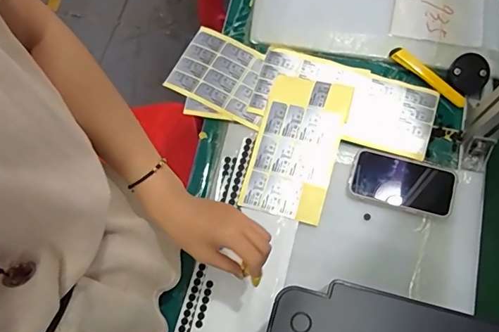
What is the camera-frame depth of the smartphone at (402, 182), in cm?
62.4
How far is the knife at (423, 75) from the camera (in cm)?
66.1
